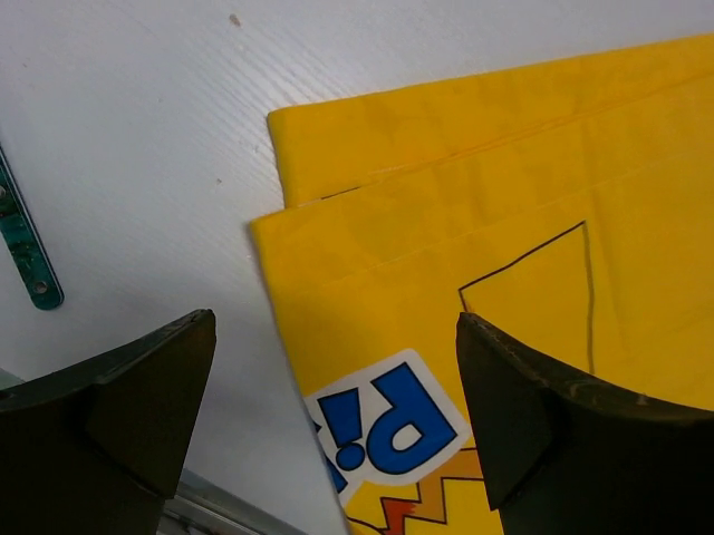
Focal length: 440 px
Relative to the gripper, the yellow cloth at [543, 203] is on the right.
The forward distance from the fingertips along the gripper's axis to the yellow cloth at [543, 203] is 4.8 in.
